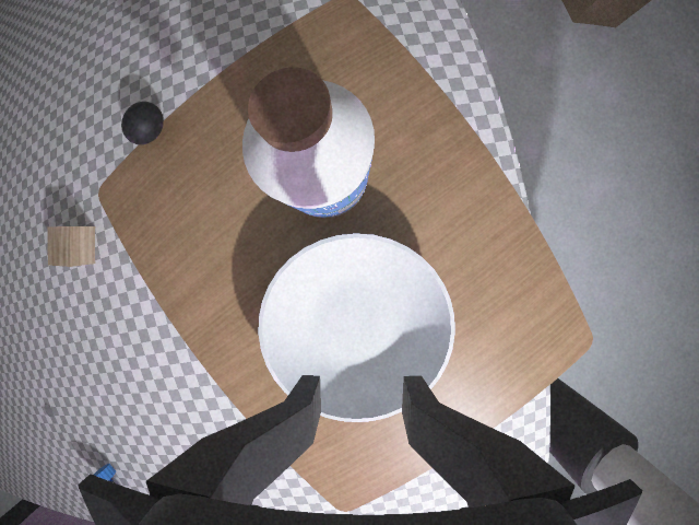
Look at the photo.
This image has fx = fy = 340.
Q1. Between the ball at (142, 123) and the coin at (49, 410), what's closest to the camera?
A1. ball

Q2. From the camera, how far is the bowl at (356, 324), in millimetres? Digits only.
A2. 271

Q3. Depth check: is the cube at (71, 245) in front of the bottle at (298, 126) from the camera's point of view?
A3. No

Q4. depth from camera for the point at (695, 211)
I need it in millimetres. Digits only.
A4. 852

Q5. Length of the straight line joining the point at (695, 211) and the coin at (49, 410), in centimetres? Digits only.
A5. 189.3

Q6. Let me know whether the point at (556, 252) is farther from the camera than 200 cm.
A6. No

